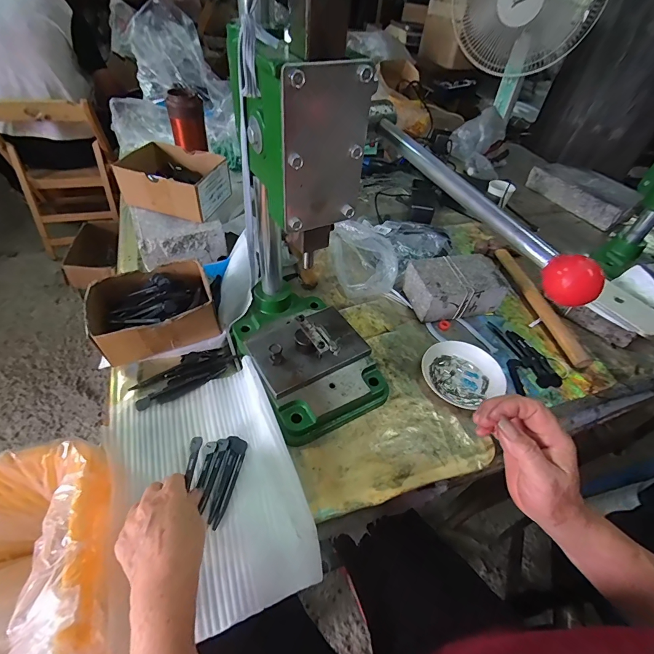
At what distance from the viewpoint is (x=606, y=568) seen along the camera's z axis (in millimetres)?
292

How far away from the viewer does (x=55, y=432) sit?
981 millimetres

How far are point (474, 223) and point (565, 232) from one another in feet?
0.69

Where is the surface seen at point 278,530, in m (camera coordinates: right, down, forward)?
(-0.050, 0.209, 0.371)

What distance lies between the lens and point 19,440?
952 mm

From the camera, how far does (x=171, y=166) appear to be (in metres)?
0.68

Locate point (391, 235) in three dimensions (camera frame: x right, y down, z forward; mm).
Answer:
(131, -187, 733)

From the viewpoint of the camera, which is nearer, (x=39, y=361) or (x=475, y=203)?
(x=475, y=203)

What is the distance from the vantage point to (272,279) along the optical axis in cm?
54.0

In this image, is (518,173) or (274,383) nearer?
(274,383)

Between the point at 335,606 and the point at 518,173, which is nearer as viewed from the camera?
the point at 335,606

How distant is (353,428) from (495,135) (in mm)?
1040

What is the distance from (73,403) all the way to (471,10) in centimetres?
172.9

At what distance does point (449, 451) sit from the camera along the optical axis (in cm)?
46.3

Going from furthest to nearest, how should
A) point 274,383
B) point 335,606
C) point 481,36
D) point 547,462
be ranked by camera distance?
point 481,36 → point 335,606 → point 274,383 → point 547,462

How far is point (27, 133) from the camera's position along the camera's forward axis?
1245 millimetres

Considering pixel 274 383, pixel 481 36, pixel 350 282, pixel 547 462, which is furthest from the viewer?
pixel 481 36

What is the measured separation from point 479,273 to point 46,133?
4.851 ft

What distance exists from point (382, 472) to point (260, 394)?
0.18 metres

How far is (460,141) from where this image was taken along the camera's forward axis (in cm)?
102.6

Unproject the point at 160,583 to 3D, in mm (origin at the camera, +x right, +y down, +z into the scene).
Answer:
(-130, 199, 280)

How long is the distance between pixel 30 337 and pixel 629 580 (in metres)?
1.52

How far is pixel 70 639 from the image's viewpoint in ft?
0.97
